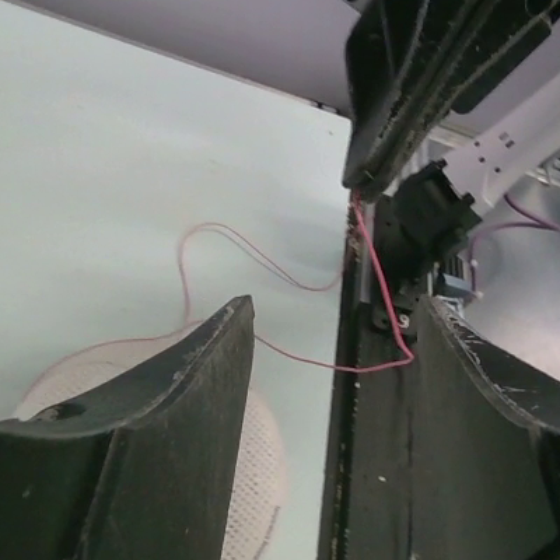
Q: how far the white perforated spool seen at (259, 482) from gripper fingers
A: 304 millimetres
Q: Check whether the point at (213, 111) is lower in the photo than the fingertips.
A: no
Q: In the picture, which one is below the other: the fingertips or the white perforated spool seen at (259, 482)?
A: the white perforated spool seen at (259, 482)
